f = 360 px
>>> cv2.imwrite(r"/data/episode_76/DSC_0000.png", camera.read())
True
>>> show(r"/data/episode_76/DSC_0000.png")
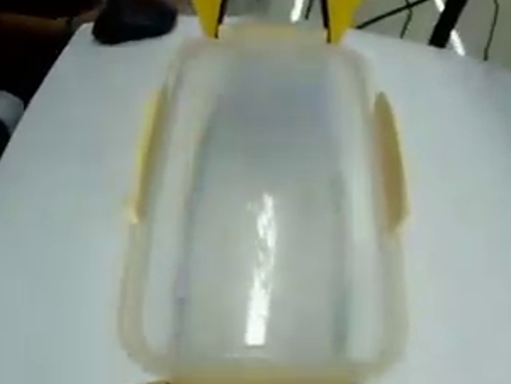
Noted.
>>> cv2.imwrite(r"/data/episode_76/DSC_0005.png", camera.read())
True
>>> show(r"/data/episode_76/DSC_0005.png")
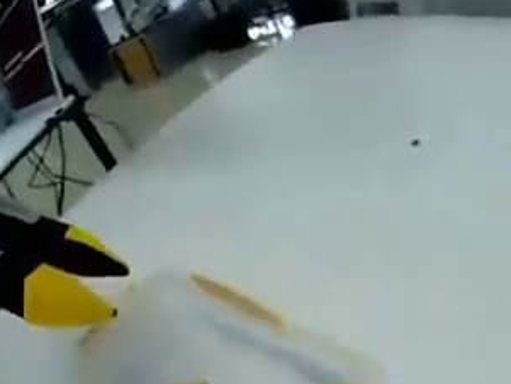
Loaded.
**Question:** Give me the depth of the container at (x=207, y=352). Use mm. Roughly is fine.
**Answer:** 253 millimeters.

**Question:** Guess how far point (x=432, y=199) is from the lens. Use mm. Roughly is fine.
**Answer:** 294 millimeters.

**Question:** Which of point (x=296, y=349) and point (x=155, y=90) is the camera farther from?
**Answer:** Point (x=155, y=90).

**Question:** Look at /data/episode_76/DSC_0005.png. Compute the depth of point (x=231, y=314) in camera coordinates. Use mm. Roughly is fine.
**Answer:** 275 millimeters.

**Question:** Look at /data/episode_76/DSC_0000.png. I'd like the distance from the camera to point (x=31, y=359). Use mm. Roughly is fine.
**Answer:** 196 millimeters.

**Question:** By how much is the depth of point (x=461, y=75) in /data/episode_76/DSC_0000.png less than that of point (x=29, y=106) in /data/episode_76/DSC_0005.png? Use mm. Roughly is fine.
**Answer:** 302 millimeters.

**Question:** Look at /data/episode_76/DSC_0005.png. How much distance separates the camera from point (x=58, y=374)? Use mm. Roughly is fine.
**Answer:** 280 millimeters.

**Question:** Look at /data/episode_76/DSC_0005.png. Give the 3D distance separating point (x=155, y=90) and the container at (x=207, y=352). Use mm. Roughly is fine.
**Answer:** 4473 millimeters.

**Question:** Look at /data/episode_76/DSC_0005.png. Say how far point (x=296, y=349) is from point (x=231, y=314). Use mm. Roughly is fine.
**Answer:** 66 millimeters.

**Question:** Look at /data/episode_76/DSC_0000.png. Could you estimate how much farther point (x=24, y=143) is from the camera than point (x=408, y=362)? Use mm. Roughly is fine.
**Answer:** 88 millimeters.

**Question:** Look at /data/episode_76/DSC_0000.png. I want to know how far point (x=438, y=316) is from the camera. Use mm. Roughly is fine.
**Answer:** 218 millimeters.

